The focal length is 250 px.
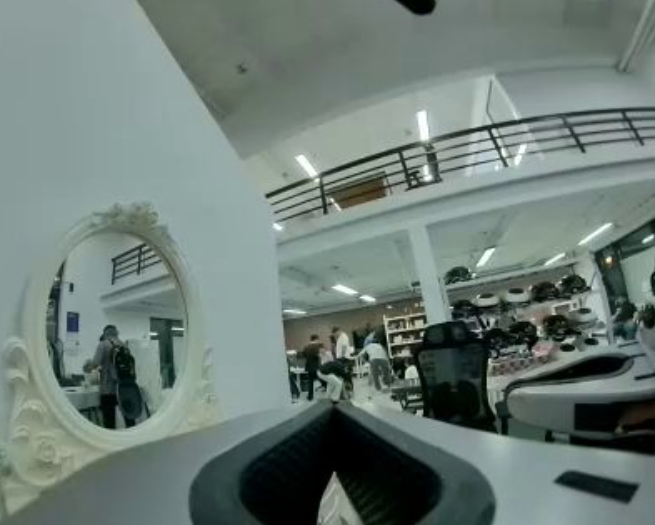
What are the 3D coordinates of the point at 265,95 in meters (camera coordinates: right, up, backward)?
(-1.068, 2.945, -3.975)

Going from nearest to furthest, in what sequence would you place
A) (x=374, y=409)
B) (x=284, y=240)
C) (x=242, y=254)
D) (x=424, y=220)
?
1. (x=374, y=409)
2. (x=242, y=254)
3. (x=424, y=220)
4. (x=284, y=240)

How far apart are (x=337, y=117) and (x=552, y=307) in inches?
168.85

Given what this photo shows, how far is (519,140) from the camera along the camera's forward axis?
2831mm

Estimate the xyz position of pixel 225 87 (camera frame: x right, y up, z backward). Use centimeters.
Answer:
(-173.9, 306.4, -376.9)

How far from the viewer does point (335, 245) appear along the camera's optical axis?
10.635 ft

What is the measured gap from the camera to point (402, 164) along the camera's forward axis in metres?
3.206

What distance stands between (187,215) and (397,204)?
254.5 centimetres

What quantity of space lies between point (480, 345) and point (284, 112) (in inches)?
180.52

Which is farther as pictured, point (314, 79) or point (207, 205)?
point (314, 79)

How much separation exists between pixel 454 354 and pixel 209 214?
1686 mm

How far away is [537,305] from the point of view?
227.6cm

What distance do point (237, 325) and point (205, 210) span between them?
0.507 metres

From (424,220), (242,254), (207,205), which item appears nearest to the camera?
(207,205)

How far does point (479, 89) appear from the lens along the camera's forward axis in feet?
11.587

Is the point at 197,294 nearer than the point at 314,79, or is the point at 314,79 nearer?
the point at 197,294

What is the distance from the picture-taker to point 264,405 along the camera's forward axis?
1.036 m

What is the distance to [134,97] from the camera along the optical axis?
69.9cm

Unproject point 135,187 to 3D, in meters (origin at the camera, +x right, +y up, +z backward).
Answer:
(-0.606, 0.249, -0.678)

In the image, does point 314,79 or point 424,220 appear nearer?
point 424,220

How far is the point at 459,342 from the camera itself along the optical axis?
5.112ft

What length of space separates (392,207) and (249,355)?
2484 millimetres

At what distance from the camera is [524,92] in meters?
2.855
